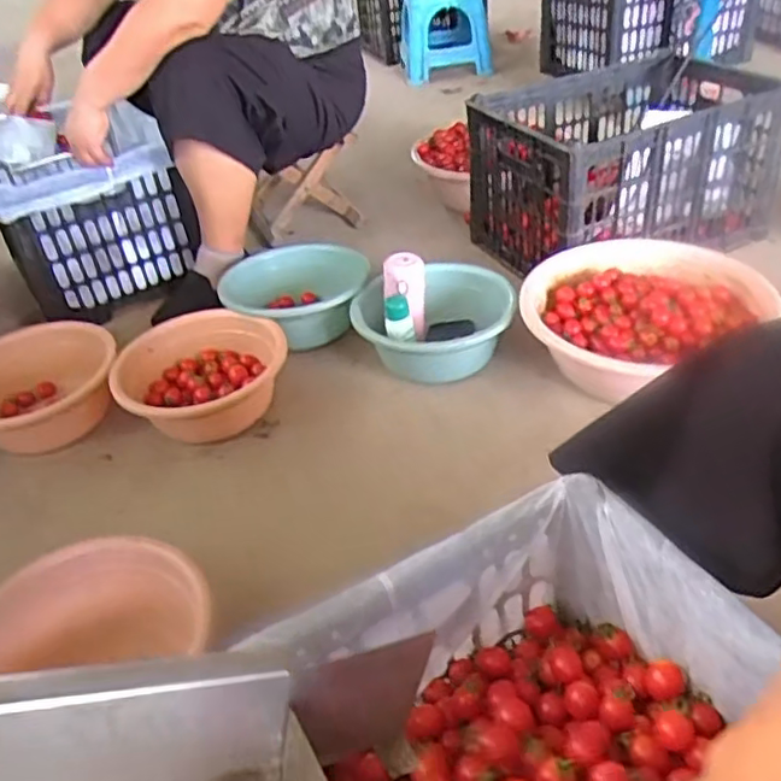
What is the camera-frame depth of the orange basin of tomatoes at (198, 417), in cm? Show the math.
Edge pixels: (109, 373), (280, 373)
Actual size across the view ≈ 26.6 cm
Size in pixels = 280 - 109 = 171 px
Focal length ≈ 720 px
Distance = focal length × actual size / size in pixels = 720 × 26.6 / 171 = 112.0 cm
